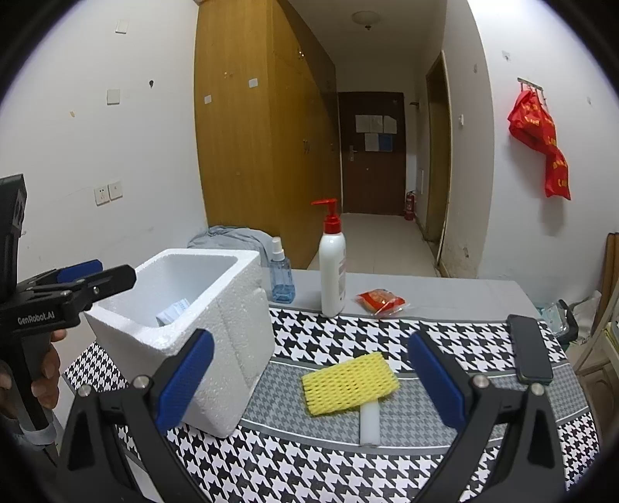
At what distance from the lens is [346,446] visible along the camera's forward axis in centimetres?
20.0

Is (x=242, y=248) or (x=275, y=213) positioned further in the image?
(x=275, y=213)

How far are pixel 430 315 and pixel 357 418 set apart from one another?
23.8 cm

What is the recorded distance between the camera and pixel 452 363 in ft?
0.245

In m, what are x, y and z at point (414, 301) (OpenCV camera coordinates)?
(0.204, 0.075, 0.426)

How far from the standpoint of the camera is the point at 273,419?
0.238 metres

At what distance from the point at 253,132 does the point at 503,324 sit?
1492 mm

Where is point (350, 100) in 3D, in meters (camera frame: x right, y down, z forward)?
(0.635, -2.549, 3.051)

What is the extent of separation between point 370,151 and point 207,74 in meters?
2.808

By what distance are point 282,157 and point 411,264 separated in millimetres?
1530

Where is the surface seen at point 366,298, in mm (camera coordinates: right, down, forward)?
(103, 65, 425)

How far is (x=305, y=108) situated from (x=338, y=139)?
1.743m

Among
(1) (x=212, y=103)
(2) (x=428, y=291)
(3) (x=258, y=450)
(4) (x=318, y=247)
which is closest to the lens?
(3) (x=258, y=450)

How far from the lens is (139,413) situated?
4.8 cm

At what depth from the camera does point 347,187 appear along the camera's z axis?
3.708 meters

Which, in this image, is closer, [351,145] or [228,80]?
[228,80]

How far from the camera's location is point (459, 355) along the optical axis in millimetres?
291

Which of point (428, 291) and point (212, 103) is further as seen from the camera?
point (212, 103)

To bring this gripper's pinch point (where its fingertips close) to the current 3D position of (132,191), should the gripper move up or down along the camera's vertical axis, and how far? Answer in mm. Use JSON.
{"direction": "up", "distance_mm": 424}

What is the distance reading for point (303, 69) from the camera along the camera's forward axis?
160.5cm

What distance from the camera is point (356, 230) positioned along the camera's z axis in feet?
10.201

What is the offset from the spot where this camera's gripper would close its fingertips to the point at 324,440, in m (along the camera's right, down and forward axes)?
(0.015, 0.160, 0.080)

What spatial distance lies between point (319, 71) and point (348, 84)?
1.159m

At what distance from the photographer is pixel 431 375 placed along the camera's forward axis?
0.080m

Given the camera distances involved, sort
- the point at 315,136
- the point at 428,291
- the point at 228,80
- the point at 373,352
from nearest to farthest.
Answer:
1. the point at 373,352
2. the point at 428,291
3. the point at 228,80
4. the point at 315,136

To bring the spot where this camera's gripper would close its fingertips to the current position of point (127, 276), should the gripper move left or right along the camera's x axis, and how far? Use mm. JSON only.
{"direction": "left", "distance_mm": 136}

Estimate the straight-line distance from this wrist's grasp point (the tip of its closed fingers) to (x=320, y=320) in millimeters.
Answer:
283
